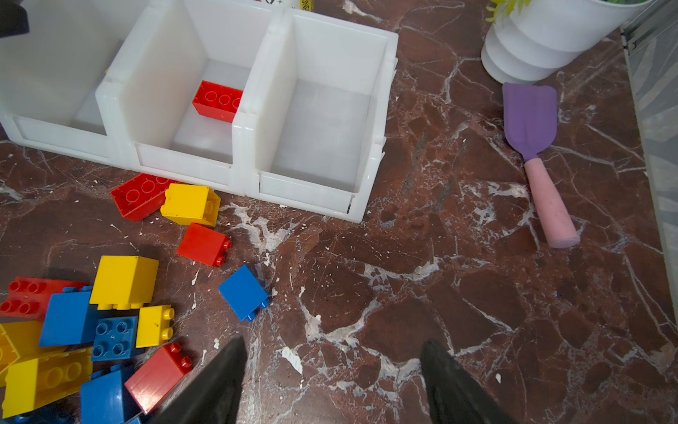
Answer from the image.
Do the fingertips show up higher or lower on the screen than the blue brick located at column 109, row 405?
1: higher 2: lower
1
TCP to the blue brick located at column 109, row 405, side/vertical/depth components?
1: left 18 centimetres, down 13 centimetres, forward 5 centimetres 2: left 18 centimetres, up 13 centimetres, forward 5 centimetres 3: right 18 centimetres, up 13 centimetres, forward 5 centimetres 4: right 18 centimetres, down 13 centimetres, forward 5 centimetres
1
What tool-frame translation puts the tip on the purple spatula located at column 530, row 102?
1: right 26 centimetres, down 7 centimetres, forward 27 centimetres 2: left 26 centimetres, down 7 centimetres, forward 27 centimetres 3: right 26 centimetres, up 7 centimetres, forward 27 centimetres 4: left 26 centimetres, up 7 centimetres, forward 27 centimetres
3
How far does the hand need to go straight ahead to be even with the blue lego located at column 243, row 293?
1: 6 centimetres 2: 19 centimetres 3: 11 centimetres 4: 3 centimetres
3
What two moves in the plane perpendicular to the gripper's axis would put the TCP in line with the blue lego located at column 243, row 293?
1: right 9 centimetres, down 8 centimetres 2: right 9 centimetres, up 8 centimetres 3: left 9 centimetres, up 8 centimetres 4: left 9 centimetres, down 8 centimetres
4
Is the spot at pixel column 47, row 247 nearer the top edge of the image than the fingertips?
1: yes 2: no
1
